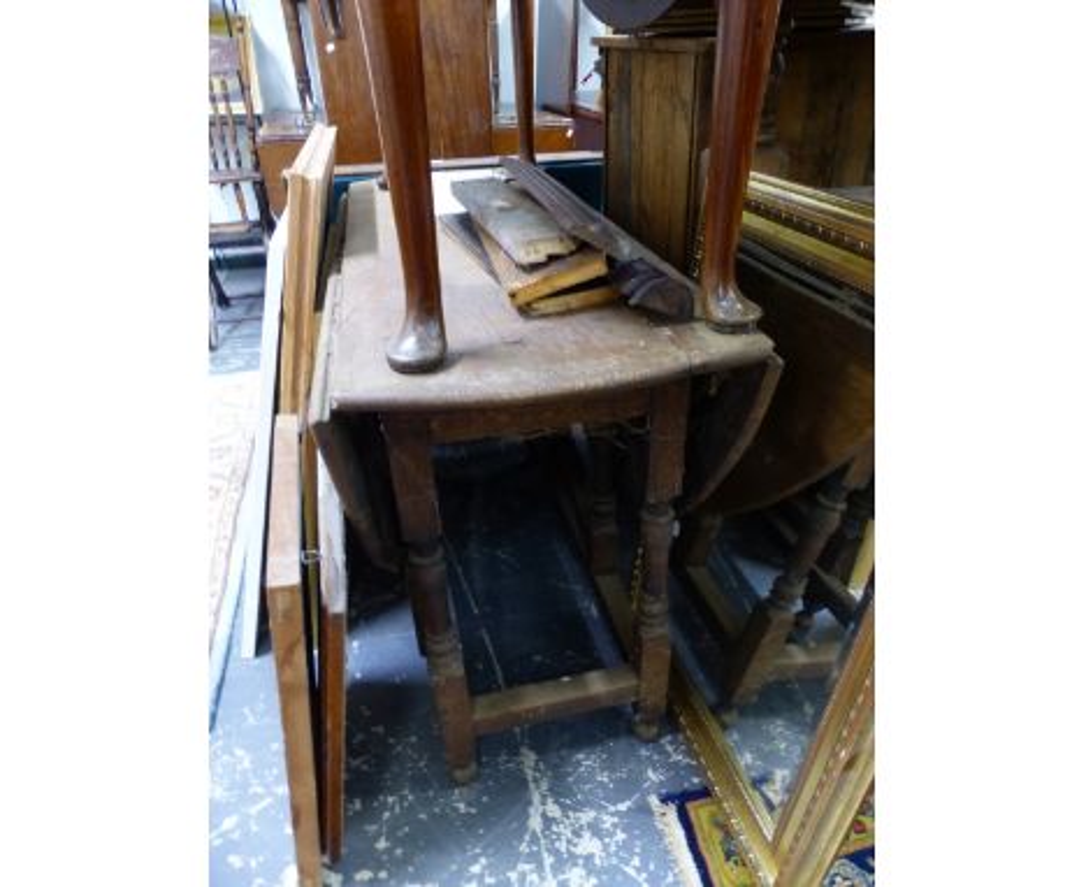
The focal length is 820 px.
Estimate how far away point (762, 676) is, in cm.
163.4
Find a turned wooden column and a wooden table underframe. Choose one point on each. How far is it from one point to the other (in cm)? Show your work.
Turned wooden column: at (430, 583), depth ≈ 136.6 cm
Wooden table underframe: at (432, 565), depth ≈ 135.6 cm
Offset across the image ≈ 3.3 cm
Depth offset = 136.6 - 135.6 = 1.0 cm
Straight-line distance = √(offset across the image² + depth offset²) = √(3.3² + 1.0²) = 3.4 cm
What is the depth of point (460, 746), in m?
1.537
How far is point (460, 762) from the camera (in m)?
1.560
